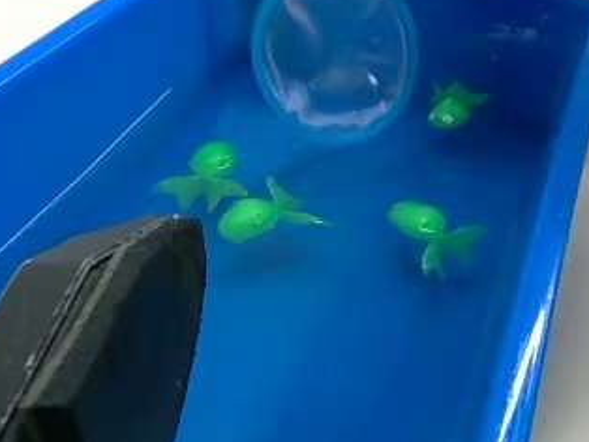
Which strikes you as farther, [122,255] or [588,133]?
[588,133]

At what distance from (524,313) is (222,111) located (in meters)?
0.208

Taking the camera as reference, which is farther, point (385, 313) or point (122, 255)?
point (385, 313)

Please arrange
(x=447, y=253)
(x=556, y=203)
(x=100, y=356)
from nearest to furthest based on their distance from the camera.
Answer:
(x=100, y=356) < (x=556, y=203) < (x=447, y=253)

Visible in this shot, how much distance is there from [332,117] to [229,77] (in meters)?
0.066

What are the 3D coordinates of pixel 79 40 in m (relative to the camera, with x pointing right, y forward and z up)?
(-0.073, 0.269, 0.062)

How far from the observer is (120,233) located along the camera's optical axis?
0.083 m

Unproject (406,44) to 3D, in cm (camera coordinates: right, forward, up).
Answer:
(4.8, 31.8, 7.6)

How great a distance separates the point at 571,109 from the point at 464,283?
0.231ft

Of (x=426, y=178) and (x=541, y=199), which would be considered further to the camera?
(x=426, y=178)

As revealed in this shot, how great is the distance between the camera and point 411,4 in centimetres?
32.6

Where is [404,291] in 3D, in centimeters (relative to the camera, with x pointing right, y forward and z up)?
(3.8, 25.5, -2.5)

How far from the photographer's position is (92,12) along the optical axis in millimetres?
281

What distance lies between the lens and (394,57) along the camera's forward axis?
321mm

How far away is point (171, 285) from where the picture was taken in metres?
0.084

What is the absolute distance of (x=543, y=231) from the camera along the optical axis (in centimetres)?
19.3

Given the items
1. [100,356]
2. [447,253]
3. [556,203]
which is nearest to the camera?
[100,356]

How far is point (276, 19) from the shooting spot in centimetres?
32.2

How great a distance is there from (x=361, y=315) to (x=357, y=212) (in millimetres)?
54

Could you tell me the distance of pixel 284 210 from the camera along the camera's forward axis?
0.289m

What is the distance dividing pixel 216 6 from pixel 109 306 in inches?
11.70

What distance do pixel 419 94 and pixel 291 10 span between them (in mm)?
69

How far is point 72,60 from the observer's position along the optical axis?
0.879 feet
